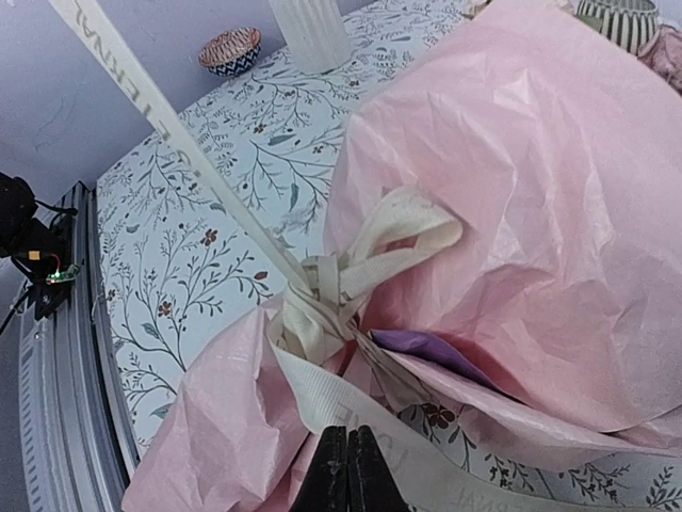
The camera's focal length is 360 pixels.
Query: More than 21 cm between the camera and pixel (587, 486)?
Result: no
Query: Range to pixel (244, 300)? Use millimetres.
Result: Pixel (244, 300) sits about 262 mm away.
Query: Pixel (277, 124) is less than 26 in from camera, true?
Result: yes
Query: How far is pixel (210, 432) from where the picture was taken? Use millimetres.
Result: Its depth is about 138 mm.
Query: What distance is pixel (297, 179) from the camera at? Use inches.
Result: Close to 13 in.
